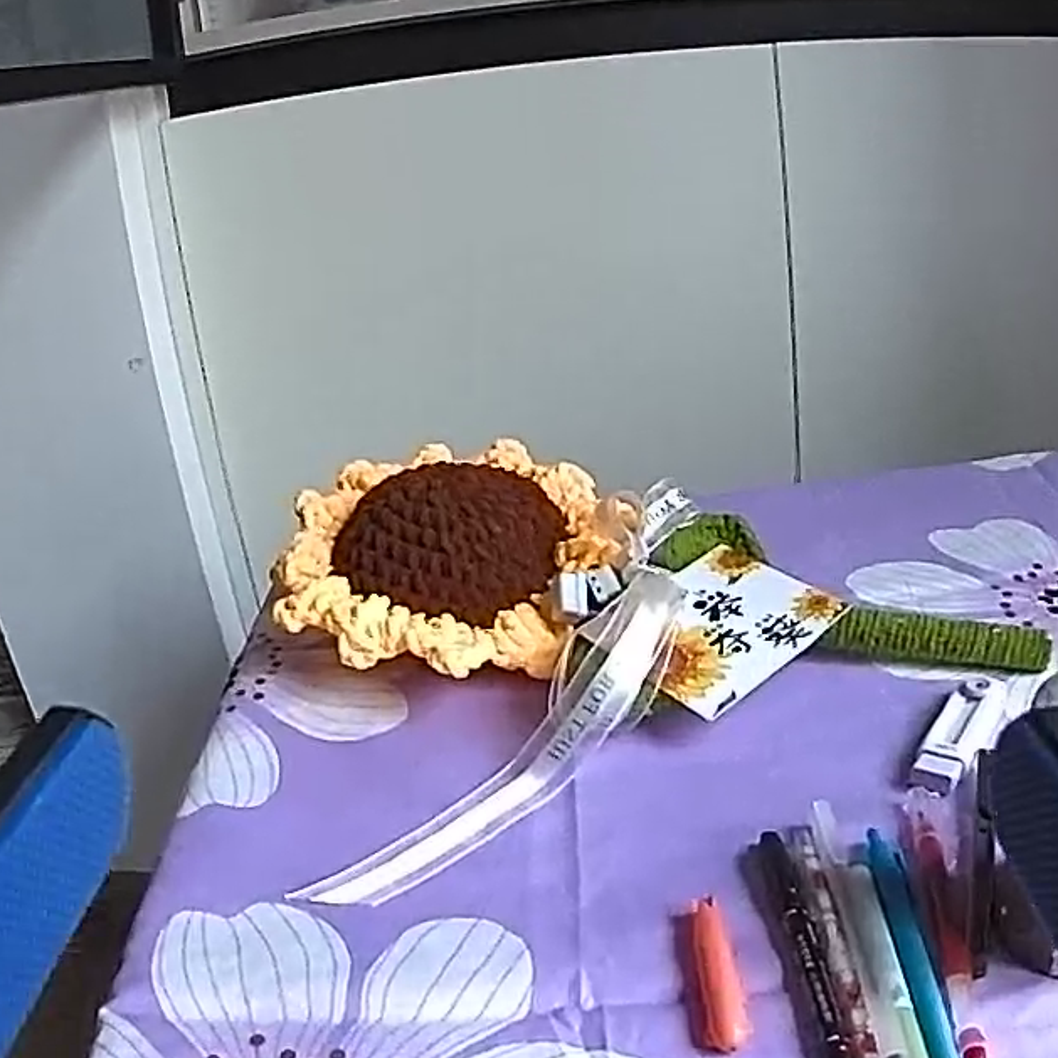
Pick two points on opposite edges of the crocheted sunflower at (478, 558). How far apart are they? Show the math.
True size ≈ 18.9 cm
Edges: (281, 558), (618, 558)
Size in pixels = 618 - 281 = 337 px
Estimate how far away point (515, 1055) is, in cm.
29.9
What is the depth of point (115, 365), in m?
0.792
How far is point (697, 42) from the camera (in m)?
0.821
